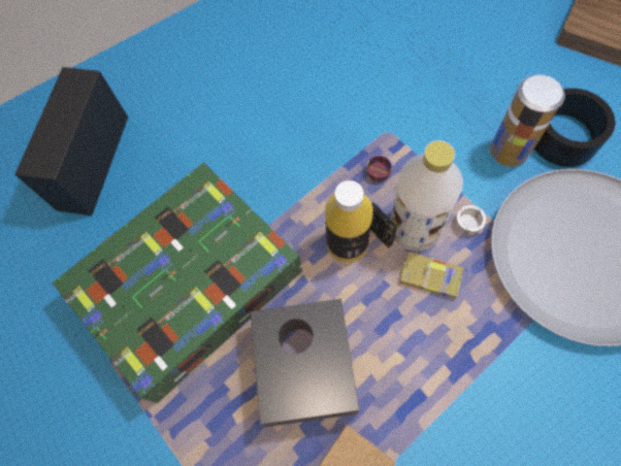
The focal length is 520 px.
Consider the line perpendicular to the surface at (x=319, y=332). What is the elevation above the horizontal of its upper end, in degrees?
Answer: 90
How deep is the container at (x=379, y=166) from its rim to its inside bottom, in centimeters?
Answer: 1.5
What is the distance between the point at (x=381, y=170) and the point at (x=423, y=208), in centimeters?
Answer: 17.3
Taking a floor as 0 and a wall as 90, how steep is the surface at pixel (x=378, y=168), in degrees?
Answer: 1
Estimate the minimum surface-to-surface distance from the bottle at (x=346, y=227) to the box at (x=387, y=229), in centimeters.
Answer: 0.7
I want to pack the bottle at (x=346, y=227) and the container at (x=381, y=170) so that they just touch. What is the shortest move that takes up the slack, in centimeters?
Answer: 7.0
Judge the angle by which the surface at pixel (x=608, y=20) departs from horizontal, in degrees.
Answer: 0
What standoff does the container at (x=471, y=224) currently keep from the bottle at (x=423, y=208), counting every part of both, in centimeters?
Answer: 1.7
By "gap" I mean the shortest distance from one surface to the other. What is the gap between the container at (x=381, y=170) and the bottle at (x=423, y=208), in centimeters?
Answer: 4.3
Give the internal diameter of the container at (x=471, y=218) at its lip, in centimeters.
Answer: 2.9
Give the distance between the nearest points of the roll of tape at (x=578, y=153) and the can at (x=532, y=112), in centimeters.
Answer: 0.8
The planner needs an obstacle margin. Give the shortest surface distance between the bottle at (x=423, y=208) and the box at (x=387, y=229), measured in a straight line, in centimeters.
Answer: 0.6
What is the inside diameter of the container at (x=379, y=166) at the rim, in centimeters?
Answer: 3.2
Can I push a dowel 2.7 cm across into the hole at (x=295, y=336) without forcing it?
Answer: yes
